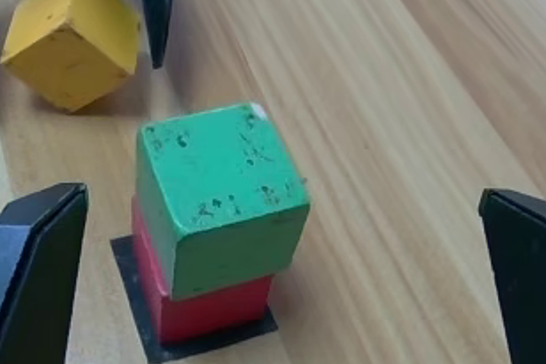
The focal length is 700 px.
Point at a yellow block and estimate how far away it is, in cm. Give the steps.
Location: (71, 43)
Opposite edges: (25, 0), (121, 82)
Size in the image = √((121 − 25)² + (82 − 0)²) = 126 px
True size ≈ 5.3 cm
Distance from the camera = focal length × true size / size in the image = 700 × 5.3 / 126 = 29.4 cm
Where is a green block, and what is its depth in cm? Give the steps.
Location: (222, 194)
Opposite edges: (199, 113), (246, 279)
Size in the image = √((246 − 199)² + (279 − 113)²) = 173 px
True size ≈ 5.3 cm
Distance from the camera = focal length × true size / size in the image = 700 × 5.3 / 173 = 21.4 cm
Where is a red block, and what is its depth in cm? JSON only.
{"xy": [183, 320], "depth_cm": 24.1}
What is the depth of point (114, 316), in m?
0.256
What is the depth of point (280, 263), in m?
0.221
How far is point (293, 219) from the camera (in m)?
0.204
